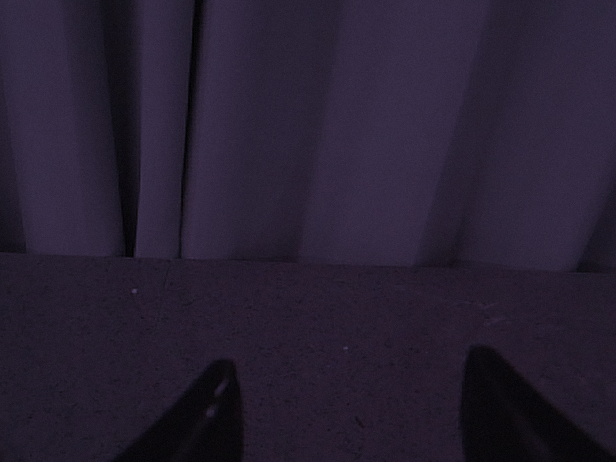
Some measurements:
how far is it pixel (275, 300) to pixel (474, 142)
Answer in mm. 237 millimetres
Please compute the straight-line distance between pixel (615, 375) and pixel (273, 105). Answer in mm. 383 millimetres
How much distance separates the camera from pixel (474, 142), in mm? 621 millimetres
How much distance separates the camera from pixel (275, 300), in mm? 624 millimetres
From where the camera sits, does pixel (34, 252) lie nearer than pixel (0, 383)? Nope
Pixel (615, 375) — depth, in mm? 582 millimetres
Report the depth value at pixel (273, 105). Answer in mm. 587 millimetres
